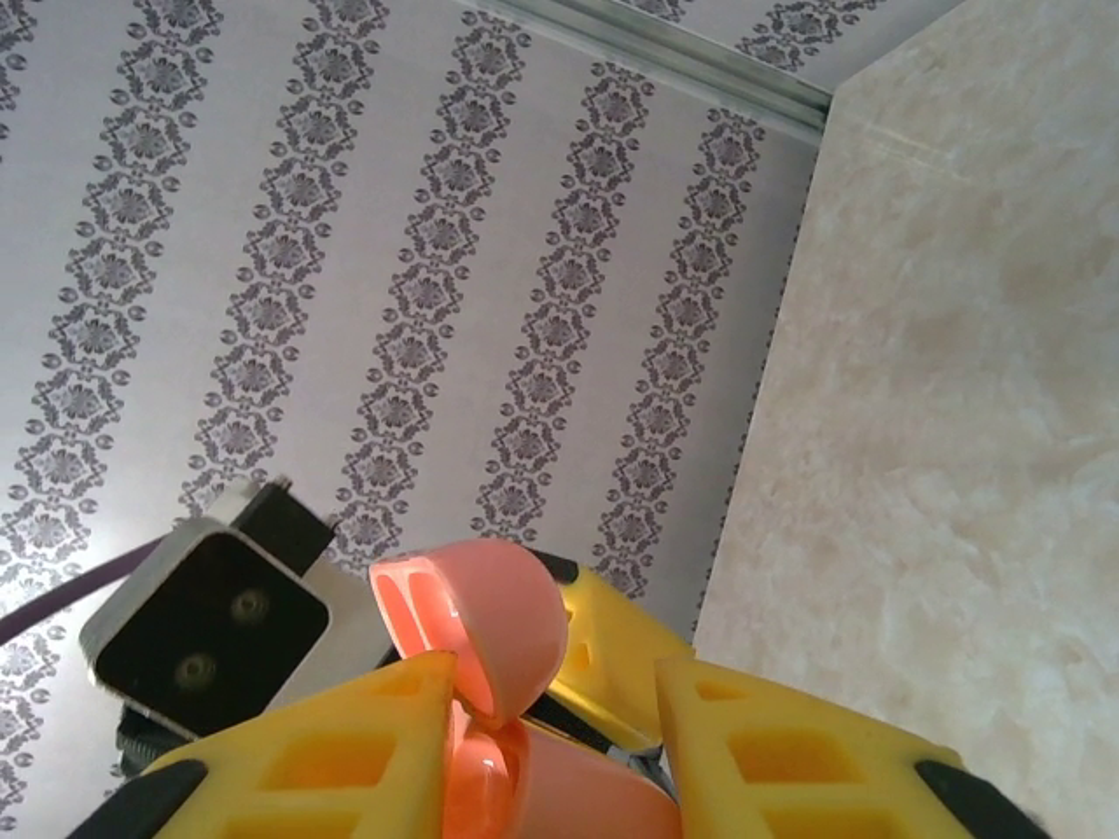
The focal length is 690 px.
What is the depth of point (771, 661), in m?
0.558
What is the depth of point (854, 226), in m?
0.598
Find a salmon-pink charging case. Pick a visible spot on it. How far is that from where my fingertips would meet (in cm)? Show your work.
Where the fingertips would meet: at (564, 686), depth ≈ 9.3 cm
Salmon-pink charging case: at (479, 598), depth ≈ 8.9 cm
Forward = object depth - fingertip depth = 8.9 - 9.3 = -0.4 cm
Right of the fingertips ≈ -1.1 cm
Down from the fingertips ≈ -1.3 cm
Total distance = √(forward² + right² + down²) = √((-0.4)² + (-1.1)² + (-1.3)²) = 1.7 cm
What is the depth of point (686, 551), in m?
0.760
